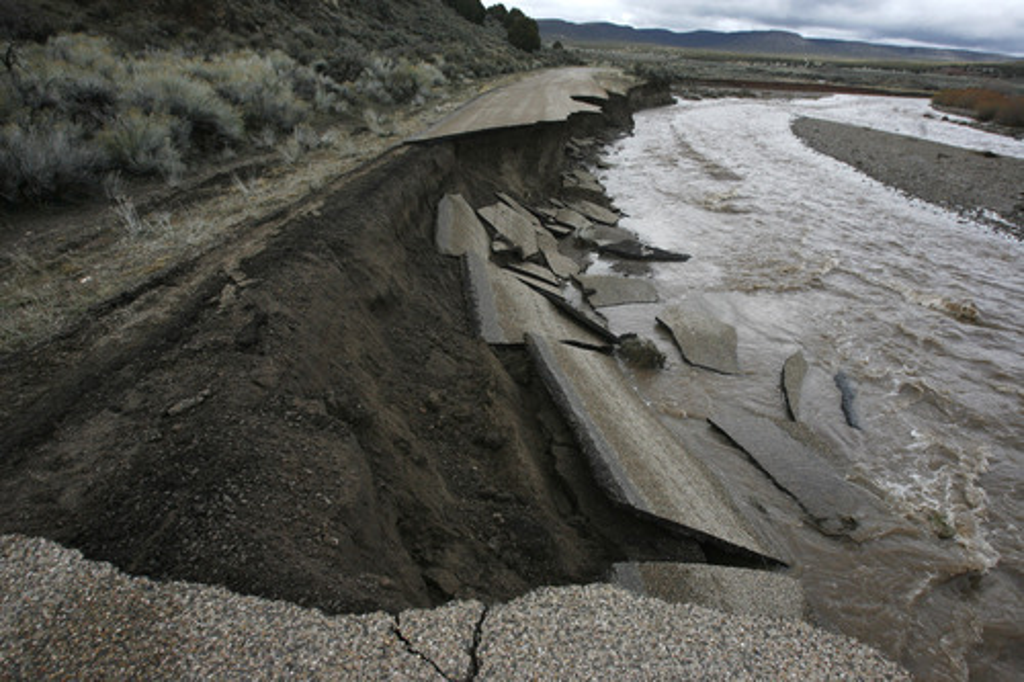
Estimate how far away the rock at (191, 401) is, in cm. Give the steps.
Opposite edges: (165, 414), (212, 393)
True size ≈ 30.5 cm
Apparent size = sqrt((212 - 165)^2 + (414 - 393)^2) = 51 px
Focal length ≈ 520 px
Depth = focal length * true size / apparent size = 520 * 30.5 / 51 = 311.0 cm
